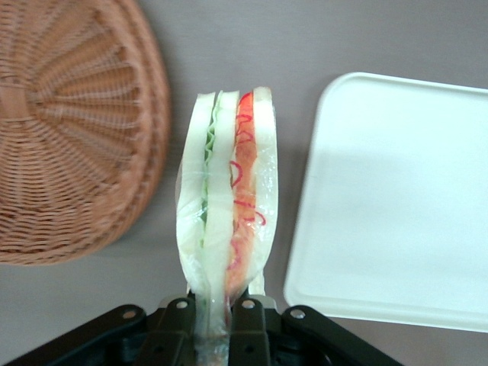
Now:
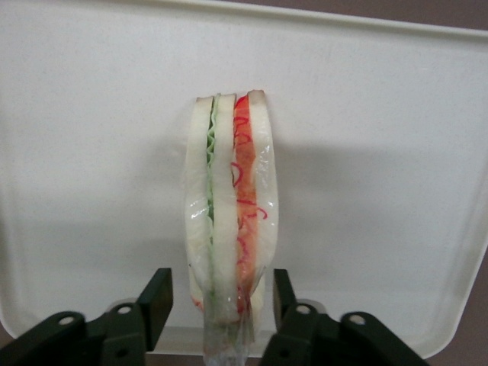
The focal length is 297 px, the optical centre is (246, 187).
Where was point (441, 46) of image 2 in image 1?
out of view
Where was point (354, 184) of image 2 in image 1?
out of view
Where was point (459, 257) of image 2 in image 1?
out of view
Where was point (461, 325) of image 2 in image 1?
out of view
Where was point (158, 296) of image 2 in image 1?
on the gripper
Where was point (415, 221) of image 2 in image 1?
out of view
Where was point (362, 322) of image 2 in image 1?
on the gripper
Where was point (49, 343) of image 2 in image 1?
on the gripper
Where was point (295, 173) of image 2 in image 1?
out of view
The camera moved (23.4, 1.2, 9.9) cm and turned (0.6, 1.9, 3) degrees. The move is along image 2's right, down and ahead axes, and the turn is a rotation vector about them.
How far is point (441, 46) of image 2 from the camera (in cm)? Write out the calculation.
Same point in image 1: out of view, so can't triangulate
Depth by eye ≈ 19.4 cm
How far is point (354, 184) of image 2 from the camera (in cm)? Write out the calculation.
Same point in image 1: out of view, so can't triangulate
Depth by eye ≈ 22.1 cm
